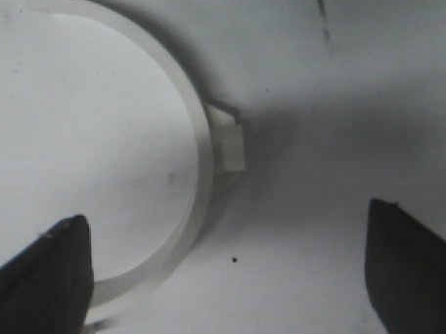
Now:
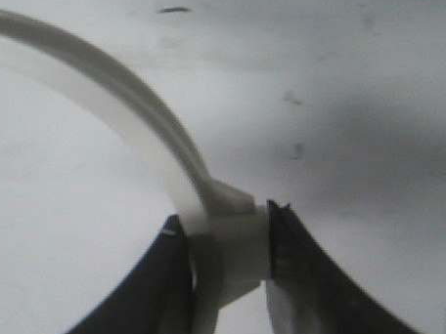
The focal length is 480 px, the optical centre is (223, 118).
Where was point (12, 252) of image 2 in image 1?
out of view
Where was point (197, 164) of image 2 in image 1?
moved
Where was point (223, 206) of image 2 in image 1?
moved
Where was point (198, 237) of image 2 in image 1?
moved
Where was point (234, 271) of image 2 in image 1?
moved
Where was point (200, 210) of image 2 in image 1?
moved
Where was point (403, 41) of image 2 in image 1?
[41, 39]
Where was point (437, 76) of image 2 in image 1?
[92, 70]
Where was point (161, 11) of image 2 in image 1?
out of view
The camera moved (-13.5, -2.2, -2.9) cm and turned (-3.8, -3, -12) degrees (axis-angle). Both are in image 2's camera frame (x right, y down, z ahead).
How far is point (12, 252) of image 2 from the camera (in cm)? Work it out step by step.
Same point in image 1: out of view, so can't triangulate
Estimated depth ≈ 24.6 cm
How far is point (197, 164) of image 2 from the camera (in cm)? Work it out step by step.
Same point in image 1: it moved, so can't triangulate
Estimated depth ≈ 10.4 cm
